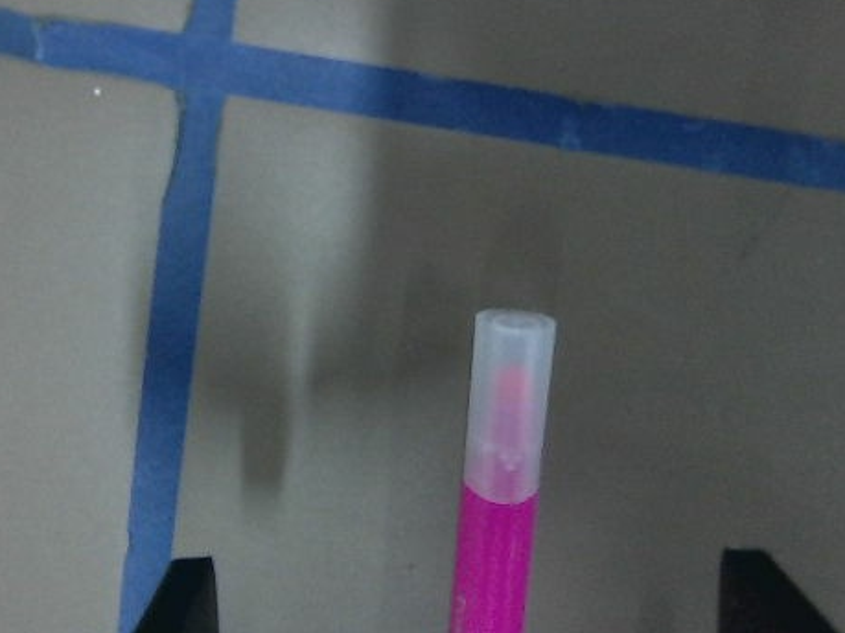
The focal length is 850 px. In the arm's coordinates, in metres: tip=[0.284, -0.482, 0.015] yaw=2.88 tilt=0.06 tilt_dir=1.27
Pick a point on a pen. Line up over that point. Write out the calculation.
Pen: at (501, 563)
Spot straight below the gripper: (456, 520)
Gap right in the image: about 0.010 m
Gap up in the image: about -0.009 m
Image right, in the arm's axes = (cos(yaw), sin(yaw)) = (cos(2.88), sin(2.88)) = (-0.966, 0.259)
Image up, in the arm's axes = (-sin(yaw), cos(yaw)) = (-0.259, -0.966)
Move = gap right * image right + gap up * image up = 0.010 * (-0.966, 0.259) + (-0.009) * (-0.259, -0.966) = (-0.007, 0.011) m
Target = tip + move = (0.284, -0.482) + (-0.007, 0.011) = (0.277, -0.471) m
Distance to move = sqrt((-0.007)^2 + 0.011^2) = 0.013 m
Lined up before moving (within 0.02 m)? 0.013 < 0.02, so yes
